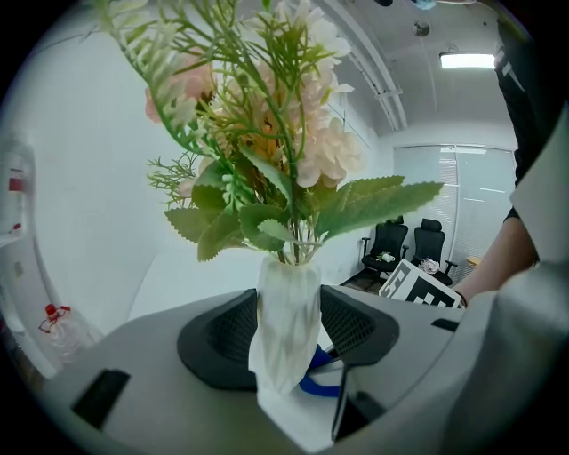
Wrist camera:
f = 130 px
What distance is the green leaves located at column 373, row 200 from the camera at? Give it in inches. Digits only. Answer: 1.9
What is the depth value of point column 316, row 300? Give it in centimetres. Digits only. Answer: 8.9
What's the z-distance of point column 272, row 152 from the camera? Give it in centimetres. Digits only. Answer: 6.8
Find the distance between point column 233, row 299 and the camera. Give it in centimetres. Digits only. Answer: 7.1
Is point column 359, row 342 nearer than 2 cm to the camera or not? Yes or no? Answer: no
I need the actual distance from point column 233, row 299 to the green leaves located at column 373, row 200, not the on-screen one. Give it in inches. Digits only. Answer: 3.5
